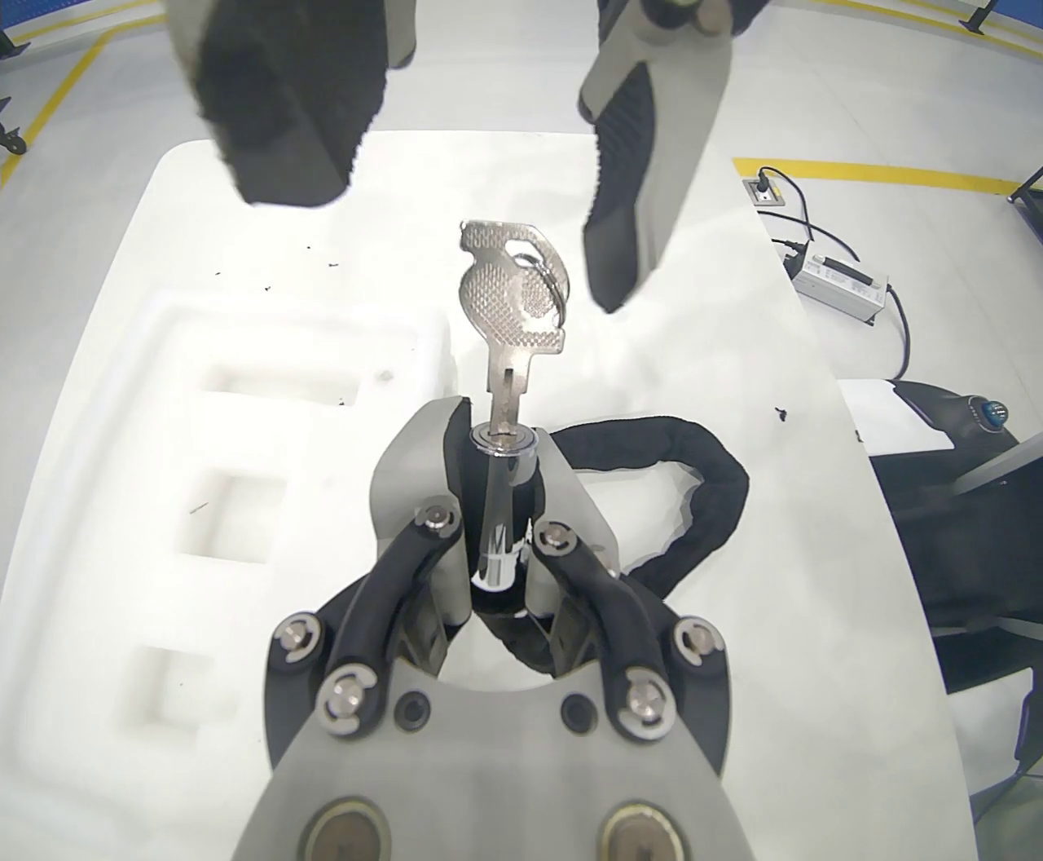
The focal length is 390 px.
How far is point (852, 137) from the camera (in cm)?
140.3
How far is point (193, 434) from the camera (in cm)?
22.7
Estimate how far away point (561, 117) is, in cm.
137.4
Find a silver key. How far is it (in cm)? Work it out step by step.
Position in the image: (512, 297)
Opposite edges: (511, 437), (515, 224)
Size in the image = √((515 - 511)² + (437 - 224)²) = 213 px
True size ≈ 4.9 cm
Depth = focal length · true size / size in the image = 390 · 4.9 / 213 = 9.0 cm
